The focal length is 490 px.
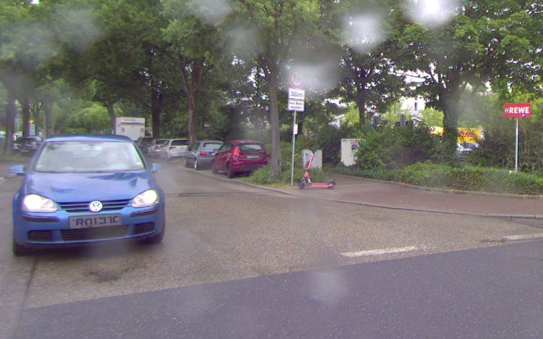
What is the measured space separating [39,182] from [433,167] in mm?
11170

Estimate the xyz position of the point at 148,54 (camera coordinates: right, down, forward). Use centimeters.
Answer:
(-1019, -938, 4276)

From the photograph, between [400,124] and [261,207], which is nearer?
[261,207]

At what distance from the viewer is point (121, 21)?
24.9 m

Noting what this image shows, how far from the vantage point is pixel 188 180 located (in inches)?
629

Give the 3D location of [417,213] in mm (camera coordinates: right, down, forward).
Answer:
(2859, 841, 9289)

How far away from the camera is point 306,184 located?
1455cm

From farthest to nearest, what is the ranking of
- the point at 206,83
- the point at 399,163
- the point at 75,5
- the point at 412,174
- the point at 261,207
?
1. the point at 206,83
2. the point at 75,5
3. the point at 399,163
4. the point at 412,174
5. the point at 261,207

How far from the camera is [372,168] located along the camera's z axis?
16879 mm

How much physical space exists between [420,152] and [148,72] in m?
26.8

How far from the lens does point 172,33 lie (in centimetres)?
1503

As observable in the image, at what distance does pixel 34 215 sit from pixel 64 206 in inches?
13.7

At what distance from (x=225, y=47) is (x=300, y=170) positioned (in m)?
4.28

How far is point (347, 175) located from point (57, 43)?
1873cm

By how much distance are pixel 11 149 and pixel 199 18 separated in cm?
2328

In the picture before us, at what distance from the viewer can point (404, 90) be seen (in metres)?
23.1

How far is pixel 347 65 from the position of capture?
21.0 metres

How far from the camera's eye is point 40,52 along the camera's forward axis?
87.5 feet

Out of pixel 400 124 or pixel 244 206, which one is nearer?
pixel 244 206

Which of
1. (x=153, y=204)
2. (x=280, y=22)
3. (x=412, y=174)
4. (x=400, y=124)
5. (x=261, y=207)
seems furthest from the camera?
(x=400, y=124)

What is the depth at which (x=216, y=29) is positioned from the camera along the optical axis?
44.8 feet

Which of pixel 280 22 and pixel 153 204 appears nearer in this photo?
pixel 153 204

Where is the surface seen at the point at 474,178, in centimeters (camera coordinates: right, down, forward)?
(576, 27, 1317)
